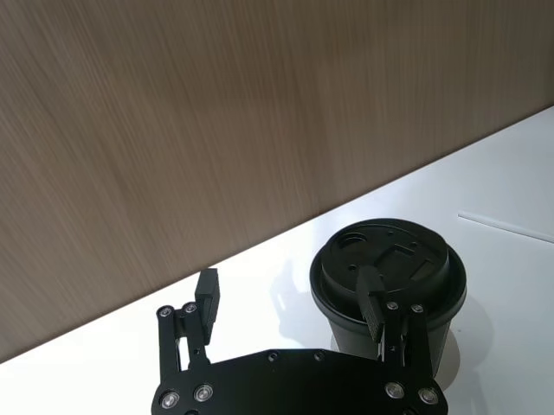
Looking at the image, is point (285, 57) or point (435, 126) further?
point (435, 126)

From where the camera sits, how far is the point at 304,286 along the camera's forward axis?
340mm

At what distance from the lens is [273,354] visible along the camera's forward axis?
11.8cm

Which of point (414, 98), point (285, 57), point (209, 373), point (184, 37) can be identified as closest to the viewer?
point (209, 373)

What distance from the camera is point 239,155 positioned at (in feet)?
1.23

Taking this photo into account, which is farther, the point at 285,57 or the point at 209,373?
the point at 285,57

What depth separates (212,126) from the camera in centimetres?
34.8

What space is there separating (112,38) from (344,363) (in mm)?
302

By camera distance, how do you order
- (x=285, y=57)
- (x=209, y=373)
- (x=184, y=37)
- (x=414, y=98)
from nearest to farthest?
(x=209, y=373)
(x=184, y=37)
(x=285, y=57)
(x=414, y=98)

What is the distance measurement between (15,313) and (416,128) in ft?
1.72

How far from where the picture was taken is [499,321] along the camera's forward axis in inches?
10.29

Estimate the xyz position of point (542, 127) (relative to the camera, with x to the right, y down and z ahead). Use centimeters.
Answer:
(43.3, -13.3, 54.8)

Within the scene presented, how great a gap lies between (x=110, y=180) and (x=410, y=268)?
0.905 ft

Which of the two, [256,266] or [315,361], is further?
[256,266]

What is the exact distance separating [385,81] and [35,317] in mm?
473

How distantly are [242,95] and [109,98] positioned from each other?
0.412 feet

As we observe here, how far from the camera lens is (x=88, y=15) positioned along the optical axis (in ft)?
0.88

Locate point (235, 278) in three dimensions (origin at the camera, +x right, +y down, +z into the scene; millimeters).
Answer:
(-44, 76, 373)

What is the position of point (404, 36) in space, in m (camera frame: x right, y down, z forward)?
(0.157, -0.211, 0.413)

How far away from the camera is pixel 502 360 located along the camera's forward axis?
23.5 centimetres

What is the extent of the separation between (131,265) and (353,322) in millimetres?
271

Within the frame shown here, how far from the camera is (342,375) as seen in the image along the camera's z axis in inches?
4.33

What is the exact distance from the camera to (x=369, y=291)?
0.15 metres
